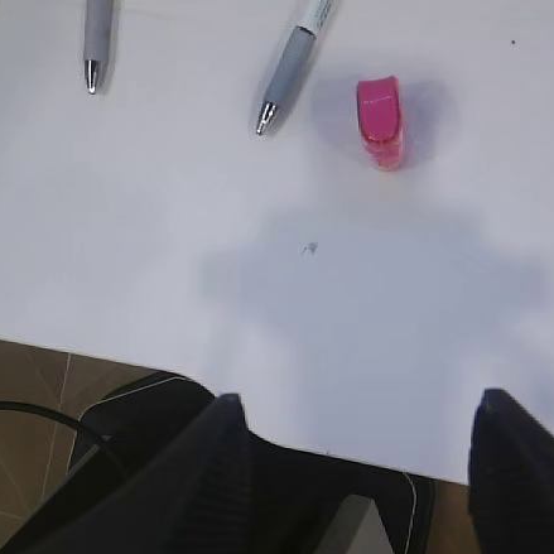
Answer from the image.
**Question:** Would the pink sharpener be right of centre in a horizontally flipped copy of this image?
**Answer:** no

**Question:** With the gripper at the image centre, which of its sides is more likely to bump the pink sharpener, right or left?
**Answer:** right

